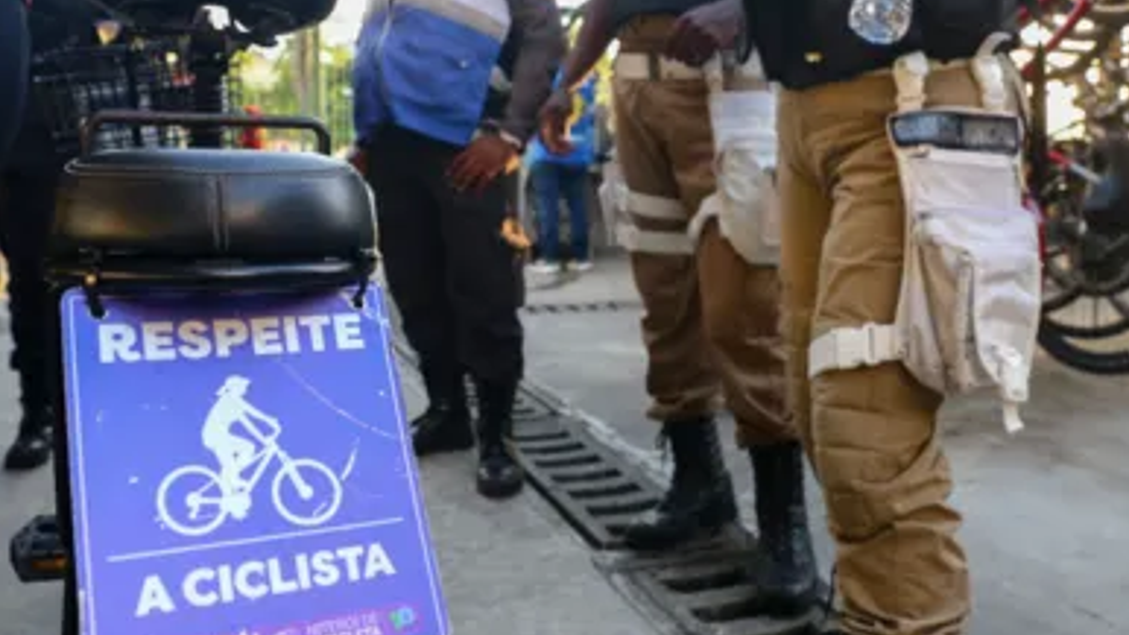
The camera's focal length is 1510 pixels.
Please verify whether the lens is less than 4 ft from the black combat boot near (782, 534). (Y/N)

N

Please verify whether the lens is less than 4.7 ft from the black wire basket near (118, 92). (Y/N)

N

Please verify whether the lens is less than 2 ft from the utility belt pouch near (966, 241). (Y/N)

N

Please verify whether the lens is less than 10 ft from pixel (1010, 273). (Y/N)

Y

Please verify whether the lens is less than 3 ft from pixel (229, 496). (Y/N)

N

Please verify whether the lens is less than 3 ft from pixel (355, 241). (Y/N)

N

need distance the black wire basket near (118, 92) to the utility belt pouch near (966, 241)
In feet, please. No need to be exact.

About 4 ft apart.

What's the depth to pixel (314, 329)? In feet, please. No need to be exact.

5 ft.

